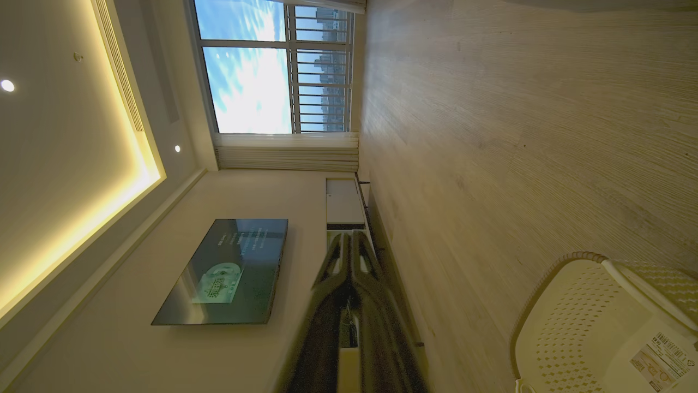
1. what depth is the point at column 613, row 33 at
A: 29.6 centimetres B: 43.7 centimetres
B
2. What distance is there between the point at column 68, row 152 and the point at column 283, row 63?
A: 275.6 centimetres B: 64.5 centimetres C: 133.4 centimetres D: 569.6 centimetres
A
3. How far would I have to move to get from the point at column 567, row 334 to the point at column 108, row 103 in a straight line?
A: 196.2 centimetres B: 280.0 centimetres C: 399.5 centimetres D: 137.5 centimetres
C
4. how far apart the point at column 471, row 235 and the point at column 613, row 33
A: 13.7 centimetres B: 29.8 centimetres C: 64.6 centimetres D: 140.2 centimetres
C
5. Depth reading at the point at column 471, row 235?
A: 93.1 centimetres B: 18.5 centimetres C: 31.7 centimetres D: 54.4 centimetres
A
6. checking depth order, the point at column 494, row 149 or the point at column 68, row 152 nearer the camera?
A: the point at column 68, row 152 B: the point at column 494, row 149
B
